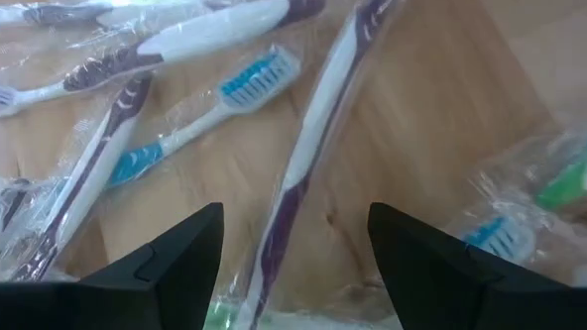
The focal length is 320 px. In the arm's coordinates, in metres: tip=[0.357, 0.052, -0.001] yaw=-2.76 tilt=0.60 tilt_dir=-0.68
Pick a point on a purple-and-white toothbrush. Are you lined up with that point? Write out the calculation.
Purple-and-white toothbrush: at (322, 132)
Spot straight below the gripper: (302, 211)
Gap right in the image ~ 0.008 m
Gap up in the image ~ 0.027 m
Image right, in the arm's axes = (cos(yaw), sin(yaw)) = (cos(-2.76), sin(-2.76)) = (-0.928, -0.372)
Image up, in the arm's axes = (-sin(yaw), cos(yaw)) = (0.372, -0.928)
Move = gap right * image right + gap up * image up = 0.008 * (-0.928, -0.372) + 0.027 * (0.372, -0.928) = (0.003, -0.028) m
Goal = tip + move = (0.357, 0.052) + (0.003, -0.028) = (0.360, 0.024) m
Length of the move = sqrt(0.003**2 + (-0.028)**2) = 0.028 m
Lined up (within 0.02 m)? 0.028 >= 0.02, so no
